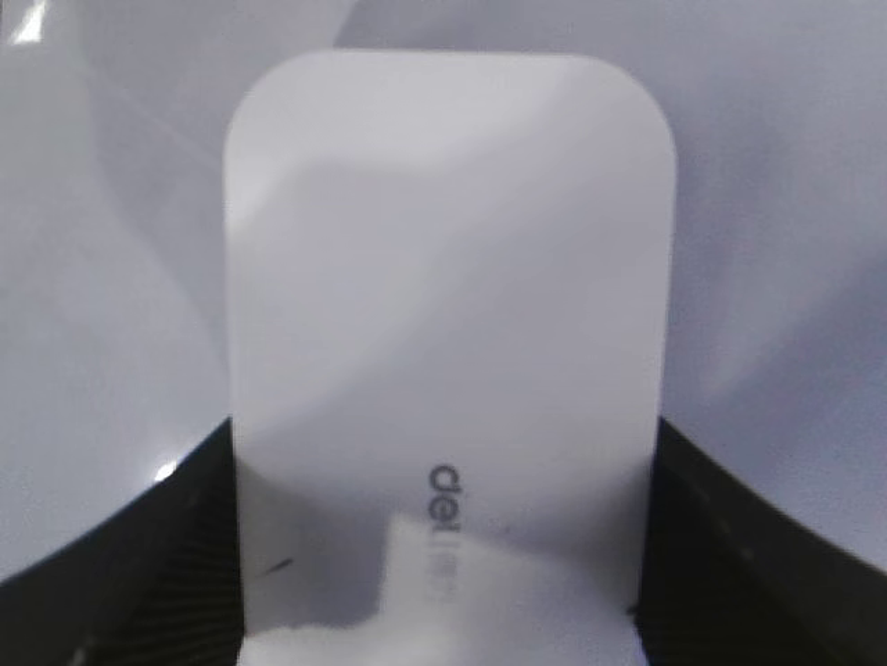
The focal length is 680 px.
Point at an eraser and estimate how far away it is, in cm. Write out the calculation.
Location: (444, 347)
Opposite edges: (230, 357), (661, 357)
Size in pixels = 661 - 230 = 431 px
Real size ≈ 5.9 cm
Depth = focal length * real size / size in pixels = 680 * 5.9 / 431 = 9.3 cm
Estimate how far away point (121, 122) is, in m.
0.12
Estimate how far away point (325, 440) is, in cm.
9.6
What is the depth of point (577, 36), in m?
0.12
